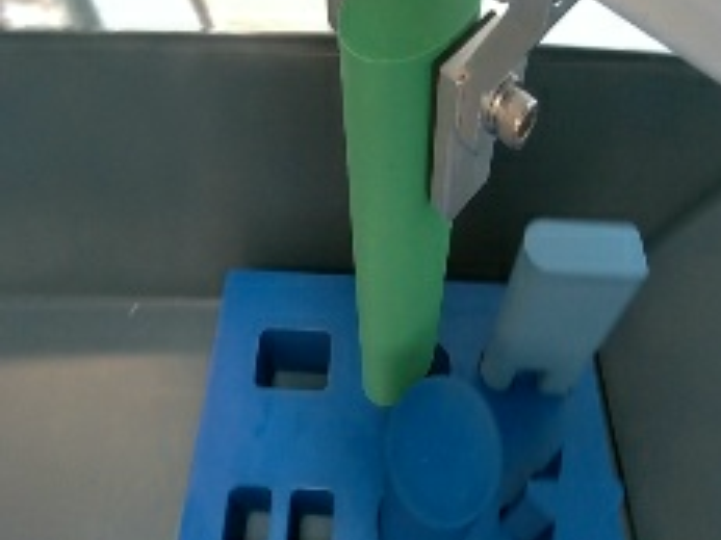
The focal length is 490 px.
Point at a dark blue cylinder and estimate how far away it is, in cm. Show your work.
Pixel: (441, 438)
Edge pixels: (388, 477), (497, 485)
Size in pixels = √((497 - 388)² + (485 - 477)²) = 109 px
True size ≈ 3.7 cm
Distance from the camera = focal length · true size / size in pixels = 490 · 3.7 / 109 = 16.6 cm
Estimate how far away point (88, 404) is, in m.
0.323
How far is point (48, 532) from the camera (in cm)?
28.9
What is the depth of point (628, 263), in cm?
20.7
